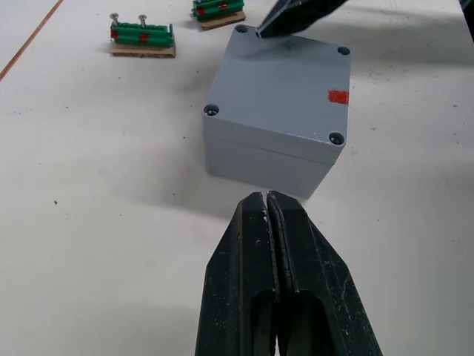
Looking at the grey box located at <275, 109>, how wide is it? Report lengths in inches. Approximately 3 in.
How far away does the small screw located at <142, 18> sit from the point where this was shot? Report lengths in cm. Approximately 24 cm.
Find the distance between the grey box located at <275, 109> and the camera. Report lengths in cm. Approximately 14 cm.
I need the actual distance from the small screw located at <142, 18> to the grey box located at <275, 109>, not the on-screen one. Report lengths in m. Approximately 0.17 m.
